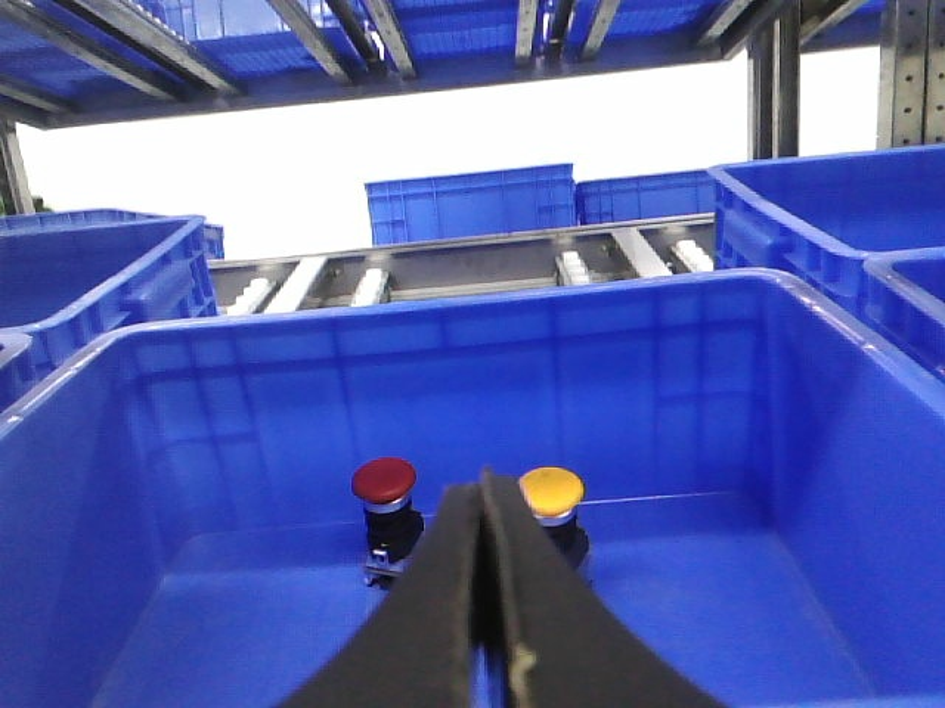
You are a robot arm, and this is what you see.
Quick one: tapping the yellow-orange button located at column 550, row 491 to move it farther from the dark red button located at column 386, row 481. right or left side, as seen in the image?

left

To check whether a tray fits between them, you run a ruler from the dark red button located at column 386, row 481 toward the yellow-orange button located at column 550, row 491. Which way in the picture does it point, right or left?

right

